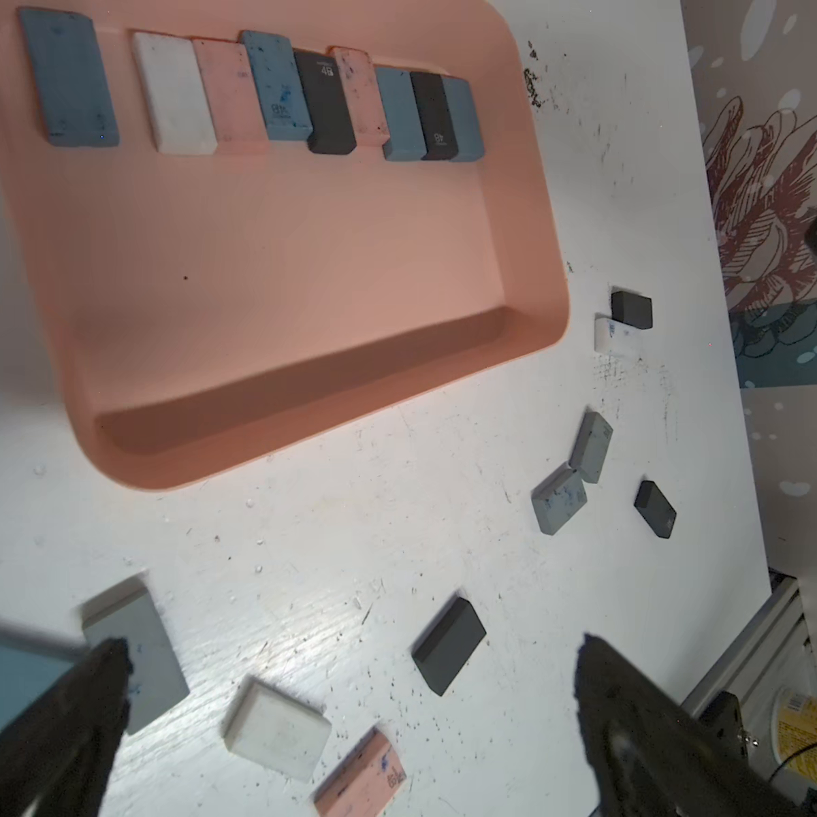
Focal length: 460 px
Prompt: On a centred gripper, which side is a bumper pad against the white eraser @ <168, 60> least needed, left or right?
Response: right

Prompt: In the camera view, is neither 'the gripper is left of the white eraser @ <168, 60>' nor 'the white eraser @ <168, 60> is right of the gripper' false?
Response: no

